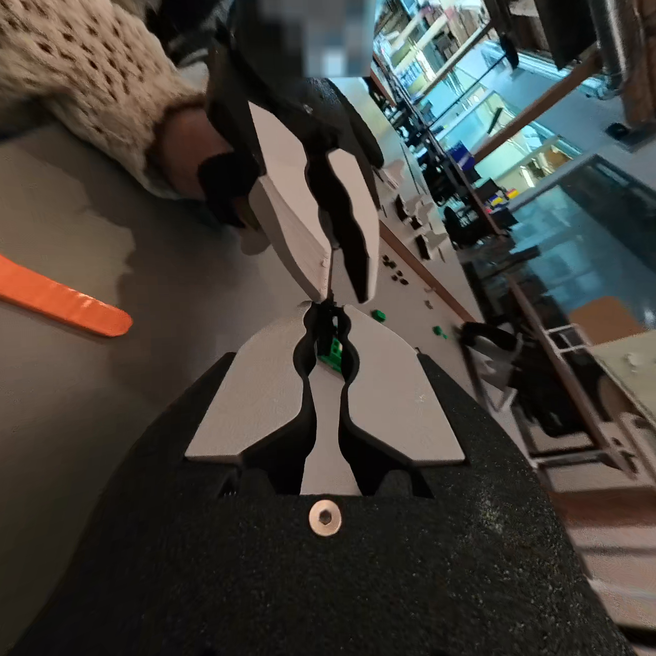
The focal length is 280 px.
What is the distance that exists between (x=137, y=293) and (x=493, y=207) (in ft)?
20.021

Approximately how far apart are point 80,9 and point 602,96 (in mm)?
5905

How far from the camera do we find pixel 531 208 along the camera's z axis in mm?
4770

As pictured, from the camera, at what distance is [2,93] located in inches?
5.54

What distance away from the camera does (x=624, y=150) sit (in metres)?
3.981

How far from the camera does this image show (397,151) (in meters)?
1.070

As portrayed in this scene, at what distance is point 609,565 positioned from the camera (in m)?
2.449

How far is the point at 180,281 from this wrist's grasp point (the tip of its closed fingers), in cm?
10.1

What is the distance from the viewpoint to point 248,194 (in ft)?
0.390

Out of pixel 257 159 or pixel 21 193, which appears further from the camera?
pixel 21 193

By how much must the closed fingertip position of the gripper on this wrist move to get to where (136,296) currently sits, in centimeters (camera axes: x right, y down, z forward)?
(-10.6, -0.8, 0.9)

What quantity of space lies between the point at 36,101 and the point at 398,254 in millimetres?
474

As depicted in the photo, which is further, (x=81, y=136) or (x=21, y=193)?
(x=81, y=136)

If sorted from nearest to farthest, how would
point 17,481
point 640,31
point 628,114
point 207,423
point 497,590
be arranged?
point 497,590 < point 207,423 < point 17,481 < point 640,31 < point 628,114

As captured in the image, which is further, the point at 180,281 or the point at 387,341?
the point at 180,281

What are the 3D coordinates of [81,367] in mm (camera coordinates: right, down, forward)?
(-109, 17, 122)

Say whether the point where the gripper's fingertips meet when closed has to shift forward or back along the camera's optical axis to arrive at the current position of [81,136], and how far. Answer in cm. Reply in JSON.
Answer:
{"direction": "forward", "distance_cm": 2.1}

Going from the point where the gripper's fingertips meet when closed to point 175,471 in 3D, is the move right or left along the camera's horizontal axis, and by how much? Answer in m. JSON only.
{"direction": "left", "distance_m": 0.033}

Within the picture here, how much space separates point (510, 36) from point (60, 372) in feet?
25.084

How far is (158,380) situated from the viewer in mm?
141

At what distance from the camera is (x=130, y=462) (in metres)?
0.061

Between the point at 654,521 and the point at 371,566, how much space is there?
2620 millimetres

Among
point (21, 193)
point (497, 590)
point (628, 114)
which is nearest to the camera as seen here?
point (497, 590)

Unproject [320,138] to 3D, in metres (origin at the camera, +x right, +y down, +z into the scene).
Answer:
(-0.004, -0.107, 0.155)

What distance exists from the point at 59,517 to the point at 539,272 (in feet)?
17.506

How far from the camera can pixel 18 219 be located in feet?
0.426

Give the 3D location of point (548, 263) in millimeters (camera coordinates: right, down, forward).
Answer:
(3321, -975, 4144)
